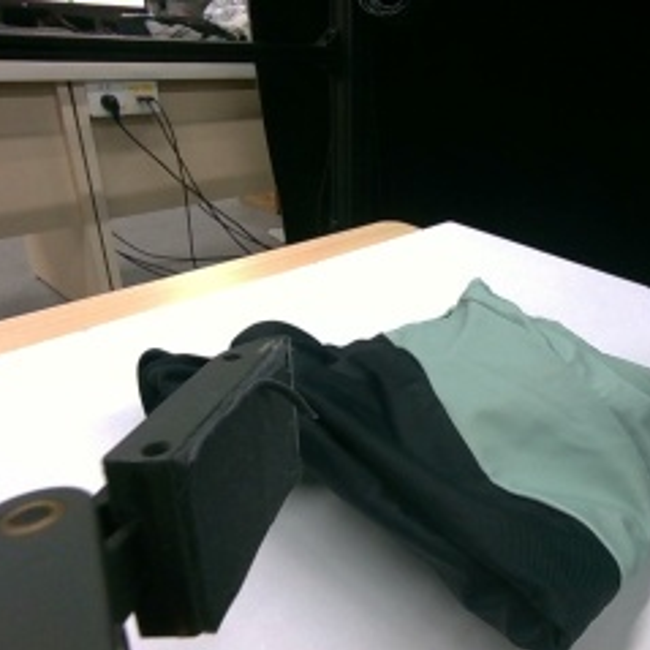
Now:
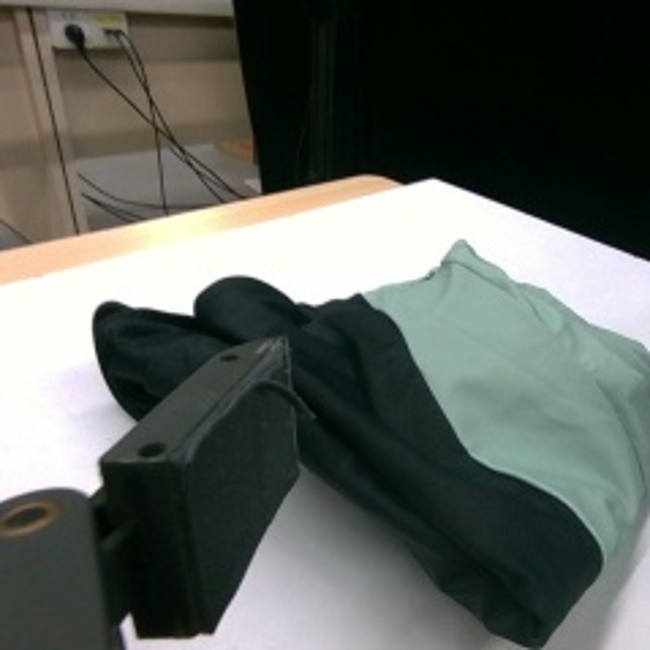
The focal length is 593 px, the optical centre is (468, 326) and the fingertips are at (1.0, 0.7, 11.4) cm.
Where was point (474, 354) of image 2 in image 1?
[492, 385]
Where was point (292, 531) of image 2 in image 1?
[324, 558]
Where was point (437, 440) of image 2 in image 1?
[459, 466]
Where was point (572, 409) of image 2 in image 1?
[587, 434]
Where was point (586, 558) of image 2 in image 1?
[604, 574]
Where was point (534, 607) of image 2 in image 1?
[554, 618]
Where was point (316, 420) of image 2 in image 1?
[342, 448]
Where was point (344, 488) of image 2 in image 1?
[372, 513]
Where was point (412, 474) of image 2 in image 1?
[435, 497]
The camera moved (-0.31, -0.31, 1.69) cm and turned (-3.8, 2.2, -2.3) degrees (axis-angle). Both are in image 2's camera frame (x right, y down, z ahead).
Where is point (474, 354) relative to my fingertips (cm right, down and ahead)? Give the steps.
Same point in image 1: (492, 385)
Lens distortion: small
Corrected for the turn = (492, 385) rotated by (3.8, -2.2, 2.3) degrees = (468, 346)
Disparity in y = 346 - 354 = -8 px, too small to triangulate
Estimated depth ≈ 26.9 cm
Right of the camera = (x - centre x) * depth / focal length = (474 - 468) * 26.9 / 593 = 0.3 cm
Down from the camera = (y - centre y) * depth / focal length = (354 - 326) * 26.9 / 593 = 1.3 cm
From the fingertips = (right, down, depth) - fingertips = (0.3, 1.3, 26.9) - (1.0, 0.7, 11.4) = (-0.7, 0.6, 15.5) cm
Between the fingers? no
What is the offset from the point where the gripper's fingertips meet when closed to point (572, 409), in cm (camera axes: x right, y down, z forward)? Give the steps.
Same point in image 1: (587, 434)
Lens distortion: small
Corrected for the turn = (587, 434) rotated by (3.8, -2.2, 2.3) degrees = (559, 397)
Disparity in x = 559 - 572 = -13 px
Pixels from centre = 559 - 468 = 91 px
Depth = (focal length * move right - pixels from centre * move ahead) / disparity = (593 * (-0.31) - 91 * 1.69) / (-13) = (-183.83 - 153.79) / (-13) = -337.62 / (-13) = 26.0 cm
Right of the camera = (x - centre x) * depth / focal length = (572 - 468) * 26.0 / 593 = 4.6 cm
Down from the camera = (y - centre y) * depth / focal length = (409 - 326) * 26.0 / 593 = 3.6 cm
From the fingertips = (right, down, depth) - fingertips = (4.6, 3.6, 26.0) - (1.0, 0.7, 11.4) = (3.6, 2.9, 14.6) cm
Between the fingers? no
